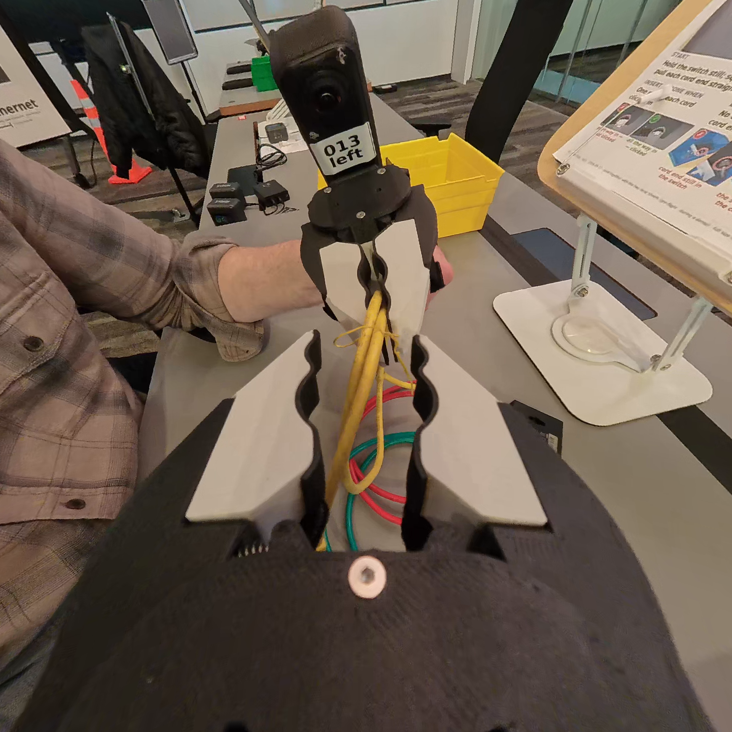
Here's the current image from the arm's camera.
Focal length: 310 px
Q1. What depth does the camera see the point at <604, 276> at?
A1. 47.7 cm.

Q2. For this image, determine the depth of the point at <344, 266>.
A2. 19.0 cm.

Q3. How far do you reckon the point at <256, 535> is from the point at <604, 276>?
A3. 59.6 cm.

Q4. Checking: how far is the point at <410, 137> from my camera right now?
A4. 107.1 cm.

